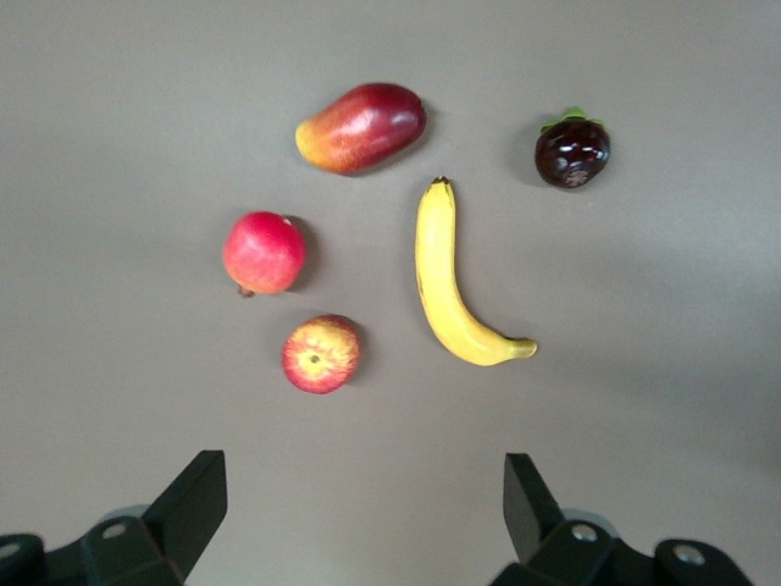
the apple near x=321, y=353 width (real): 80 millimetres.
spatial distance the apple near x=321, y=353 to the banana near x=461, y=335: 133 millimetres.
